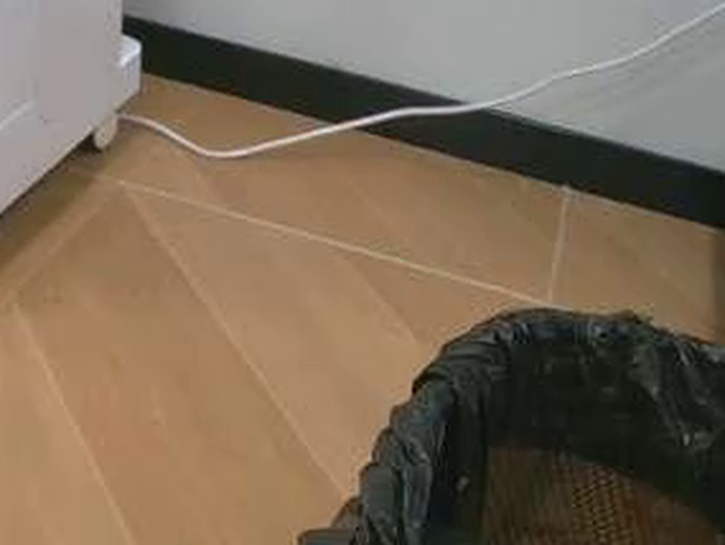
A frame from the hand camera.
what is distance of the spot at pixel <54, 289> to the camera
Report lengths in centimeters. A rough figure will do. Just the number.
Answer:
78
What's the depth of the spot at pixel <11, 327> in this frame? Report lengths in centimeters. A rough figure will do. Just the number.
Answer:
73
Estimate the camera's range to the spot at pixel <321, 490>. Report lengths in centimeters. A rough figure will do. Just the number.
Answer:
65
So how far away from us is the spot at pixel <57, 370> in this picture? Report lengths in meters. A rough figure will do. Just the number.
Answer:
0.70
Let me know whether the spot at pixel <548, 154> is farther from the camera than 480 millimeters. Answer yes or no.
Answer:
yes
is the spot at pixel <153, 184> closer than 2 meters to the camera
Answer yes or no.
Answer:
yes
